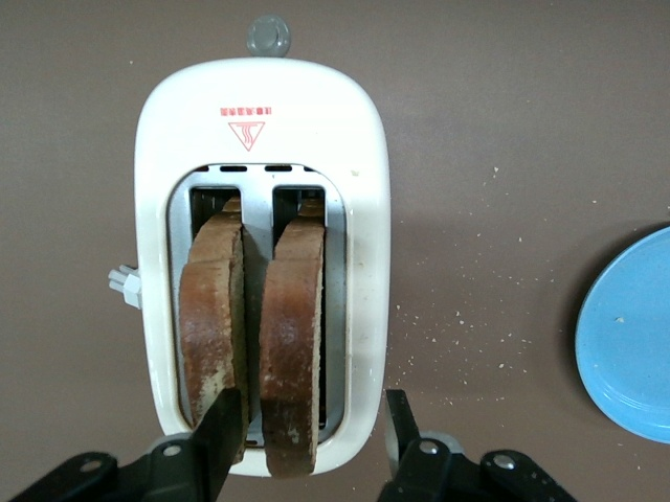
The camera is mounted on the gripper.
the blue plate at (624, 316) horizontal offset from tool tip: Right: 26.0 cm.
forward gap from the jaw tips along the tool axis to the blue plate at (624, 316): 18.7 cm.
